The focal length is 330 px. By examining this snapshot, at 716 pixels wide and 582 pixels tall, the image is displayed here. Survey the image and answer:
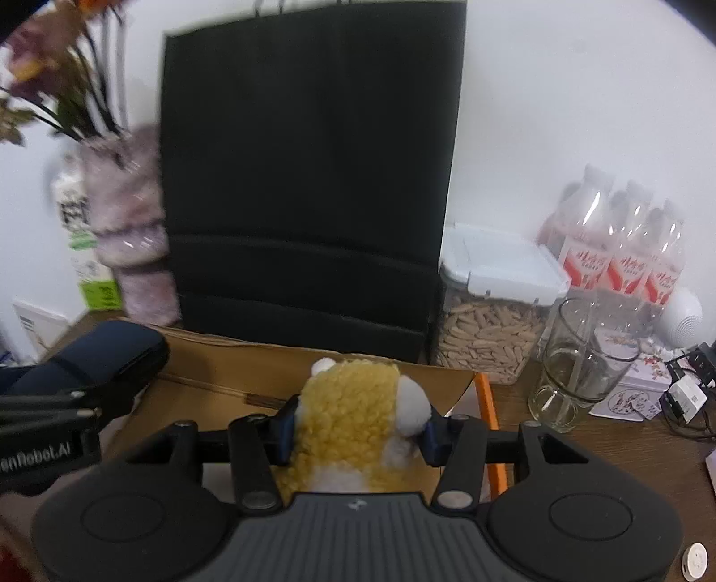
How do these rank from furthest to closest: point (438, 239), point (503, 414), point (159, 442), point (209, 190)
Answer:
point (503, 414)
point (209, 190)
point (438, 239)
point (159, 442)

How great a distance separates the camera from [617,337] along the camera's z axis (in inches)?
10.90

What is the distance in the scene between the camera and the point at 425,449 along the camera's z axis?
0.343 ft

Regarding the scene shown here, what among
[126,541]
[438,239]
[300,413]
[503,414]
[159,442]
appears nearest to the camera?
[126,541]

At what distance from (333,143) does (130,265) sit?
0.250m

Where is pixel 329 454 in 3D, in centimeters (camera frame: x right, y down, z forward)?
(-1.0, 4.3, 10.3)

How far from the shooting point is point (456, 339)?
286 mm

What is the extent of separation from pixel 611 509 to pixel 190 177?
321 millimetres

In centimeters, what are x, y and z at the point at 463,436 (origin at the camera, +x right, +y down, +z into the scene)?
(2.9, 3.1, 8.5)

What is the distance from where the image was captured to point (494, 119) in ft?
0.853

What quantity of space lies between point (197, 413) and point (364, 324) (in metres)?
0.171

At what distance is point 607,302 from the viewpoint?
266 millimetres

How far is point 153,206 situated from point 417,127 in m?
0.260

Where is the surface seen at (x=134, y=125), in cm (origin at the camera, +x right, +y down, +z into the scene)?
(-21.5, -18.9, 22.2)

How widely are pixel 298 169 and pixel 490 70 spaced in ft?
0.695

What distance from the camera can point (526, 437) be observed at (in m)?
0.079

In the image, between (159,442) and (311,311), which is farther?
(311,311)

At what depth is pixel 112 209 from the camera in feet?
0.823

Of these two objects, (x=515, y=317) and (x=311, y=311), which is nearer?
(x=515, y=317)

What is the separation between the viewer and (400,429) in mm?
110

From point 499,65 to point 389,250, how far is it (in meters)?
0.221

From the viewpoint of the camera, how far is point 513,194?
0.992 feet

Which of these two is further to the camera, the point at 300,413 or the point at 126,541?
the point at 300,413
